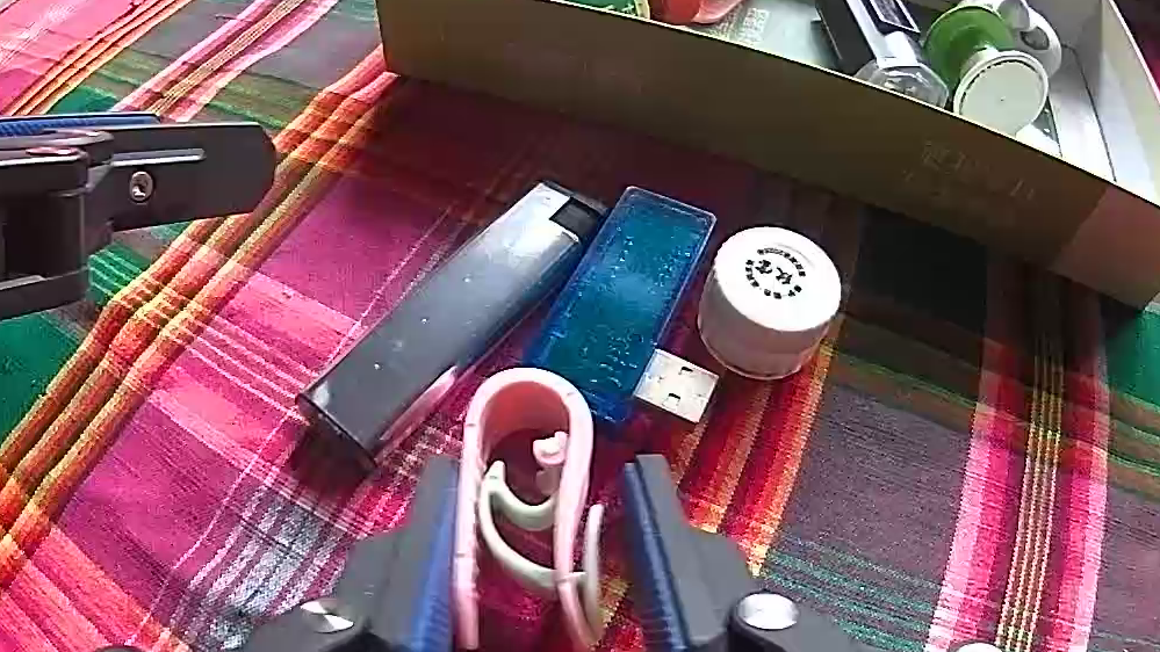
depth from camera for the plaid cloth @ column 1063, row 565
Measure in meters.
0.112 meters
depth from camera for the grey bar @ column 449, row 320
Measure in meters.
0.143 meters
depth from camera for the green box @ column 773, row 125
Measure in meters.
0.169 meters
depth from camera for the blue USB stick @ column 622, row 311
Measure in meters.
0.140 meters
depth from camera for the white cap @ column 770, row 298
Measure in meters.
0.133 meters
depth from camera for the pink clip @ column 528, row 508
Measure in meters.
0.105 meters
